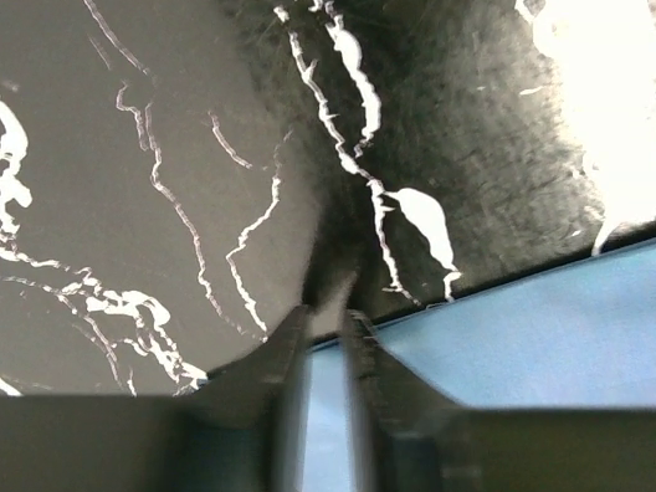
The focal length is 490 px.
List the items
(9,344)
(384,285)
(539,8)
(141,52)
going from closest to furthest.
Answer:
(539,8) < (141,52) < (384,285) < (9,344)

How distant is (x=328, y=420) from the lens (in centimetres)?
17.8

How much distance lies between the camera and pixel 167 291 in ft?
0.525

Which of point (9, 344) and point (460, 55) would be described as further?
point (9, 344)

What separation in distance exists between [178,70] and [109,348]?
0.113 meters

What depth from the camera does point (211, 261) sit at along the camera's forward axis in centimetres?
15.0

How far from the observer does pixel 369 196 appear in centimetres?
12.7

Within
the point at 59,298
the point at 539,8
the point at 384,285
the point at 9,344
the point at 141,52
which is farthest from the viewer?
the point at 9,344

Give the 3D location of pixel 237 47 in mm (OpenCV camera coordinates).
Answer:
(-21, -46, 114)

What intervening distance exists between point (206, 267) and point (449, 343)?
79 mm

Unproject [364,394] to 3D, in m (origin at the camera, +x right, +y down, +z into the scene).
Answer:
(0.006, 0.025, 0.082)

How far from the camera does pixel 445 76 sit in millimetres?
108

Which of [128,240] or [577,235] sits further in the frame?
[128,240]

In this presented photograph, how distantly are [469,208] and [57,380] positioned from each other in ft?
0.592

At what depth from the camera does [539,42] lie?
101 millimetres

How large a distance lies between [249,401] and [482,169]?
0.078 m

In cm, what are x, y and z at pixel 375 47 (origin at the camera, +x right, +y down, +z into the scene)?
(1.1, -4.4, 10.8)

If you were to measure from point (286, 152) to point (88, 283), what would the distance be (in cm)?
9.0

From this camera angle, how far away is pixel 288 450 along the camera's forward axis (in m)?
0.081

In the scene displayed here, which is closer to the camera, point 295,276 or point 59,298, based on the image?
point 295,276

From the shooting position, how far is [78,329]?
180 mm

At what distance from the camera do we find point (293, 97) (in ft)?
0.385

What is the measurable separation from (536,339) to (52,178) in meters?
0.151
